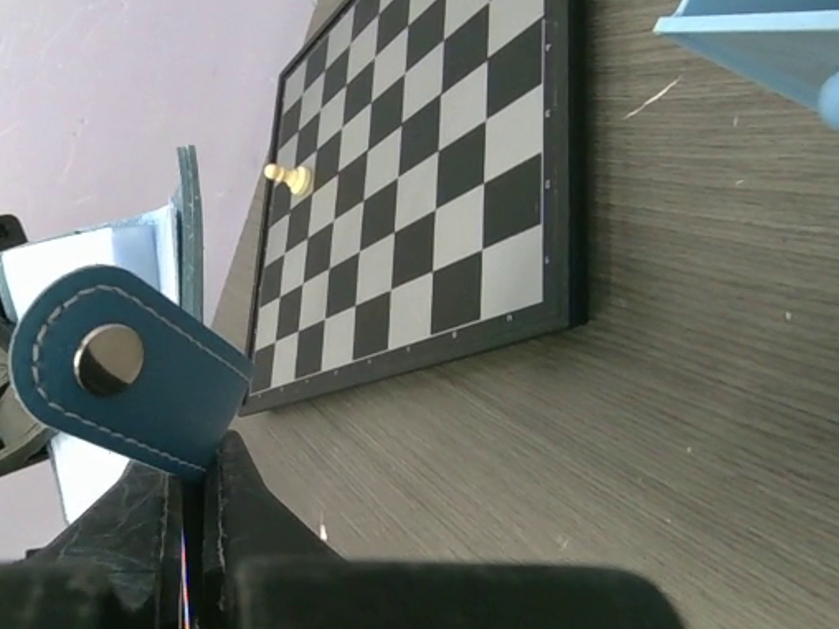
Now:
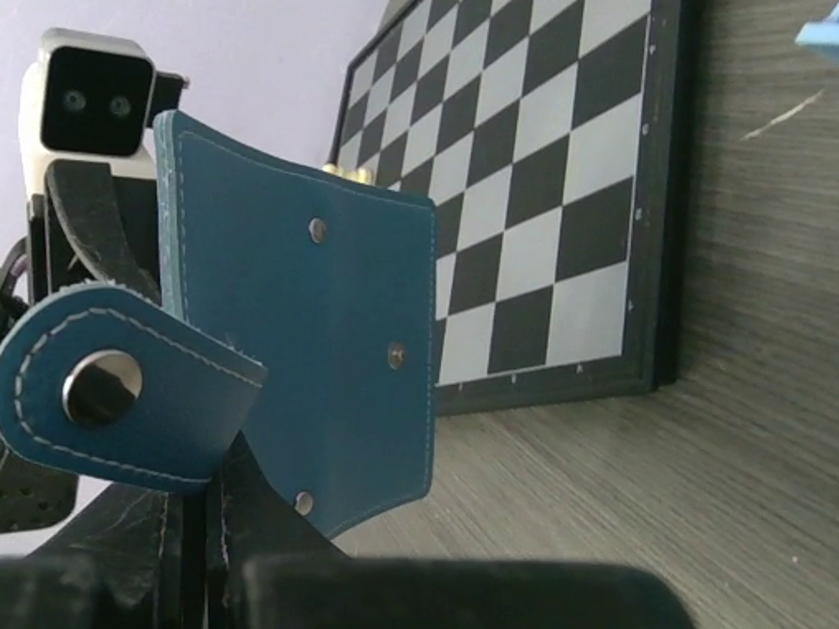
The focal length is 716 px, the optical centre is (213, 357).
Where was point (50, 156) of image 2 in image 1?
moved
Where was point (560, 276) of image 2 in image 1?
[487, 243]
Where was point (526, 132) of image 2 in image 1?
[447, 124]
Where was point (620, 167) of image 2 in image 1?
[529, 147]
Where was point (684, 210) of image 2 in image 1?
[584, 179]
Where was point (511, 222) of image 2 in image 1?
[441, 201]
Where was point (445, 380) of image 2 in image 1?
[393, 345]
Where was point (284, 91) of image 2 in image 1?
[219, 102]
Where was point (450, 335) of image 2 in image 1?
[394, 306]
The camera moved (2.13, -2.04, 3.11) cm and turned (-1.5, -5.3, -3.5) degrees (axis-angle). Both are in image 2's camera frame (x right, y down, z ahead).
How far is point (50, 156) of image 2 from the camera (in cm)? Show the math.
In image 1: it moved, so can't triangulate
Depth ≈ 28.2 cm
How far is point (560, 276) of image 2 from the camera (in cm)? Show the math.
In image 1: (487, 243)
Lens distortion: small
Without the rotation = (487, 243) rotated by (1.5, 5.3, 3.5) degrees = (575, 238)
Disparity in y = 238 - 276 = -38 px
Pixels from centre = 238 - 357 = -119 px
Depth = (focal length * move down - pixels from centre * move ahead) / disparity = (716 * (-2.04) - (-119) * 3.11) / (-38) = (-1460.64 - (-370.09)) / (-38) = -1090.55 / (-38) = 28.7 cm
